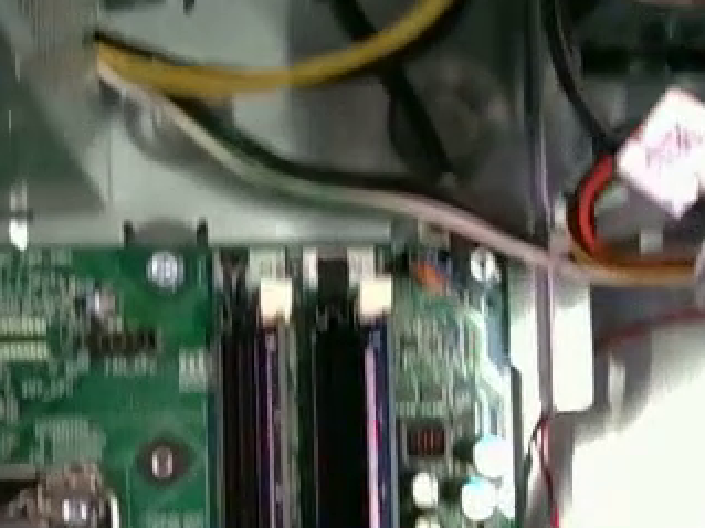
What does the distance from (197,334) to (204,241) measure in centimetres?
2.4

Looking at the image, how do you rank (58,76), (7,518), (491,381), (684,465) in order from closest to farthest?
(58,76) → (7,518) → (491,381) → (684,465)

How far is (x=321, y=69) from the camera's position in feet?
0.565

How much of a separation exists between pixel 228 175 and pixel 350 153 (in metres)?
0.030

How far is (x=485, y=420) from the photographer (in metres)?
0.203

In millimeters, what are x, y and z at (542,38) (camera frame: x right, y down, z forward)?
(45, -54, 227)

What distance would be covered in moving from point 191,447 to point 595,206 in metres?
0.100

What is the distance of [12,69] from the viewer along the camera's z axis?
11.1 cm

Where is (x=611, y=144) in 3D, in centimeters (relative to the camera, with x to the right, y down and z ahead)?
(4.2, -1.9, 15.3)

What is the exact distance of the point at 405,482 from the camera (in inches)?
7.48

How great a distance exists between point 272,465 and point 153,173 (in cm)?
7.5

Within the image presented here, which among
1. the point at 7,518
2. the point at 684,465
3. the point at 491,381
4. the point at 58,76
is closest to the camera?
the point at 58,76

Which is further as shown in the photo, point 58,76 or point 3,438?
point 3,438

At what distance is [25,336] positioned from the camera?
190 millimetres

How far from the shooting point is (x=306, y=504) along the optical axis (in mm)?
190

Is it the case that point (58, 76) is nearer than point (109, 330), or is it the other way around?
point (58, 76)

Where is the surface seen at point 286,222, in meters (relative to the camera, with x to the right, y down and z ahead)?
(-0.016, -0.010, 0.212)

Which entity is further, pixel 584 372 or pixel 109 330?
pixel 584 372

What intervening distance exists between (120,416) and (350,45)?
105 mm

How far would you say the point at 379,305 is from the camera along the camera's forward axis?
183 millimetres

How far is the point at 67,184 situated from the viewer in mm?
176

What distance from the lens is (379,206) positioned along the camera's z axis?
0.204 m
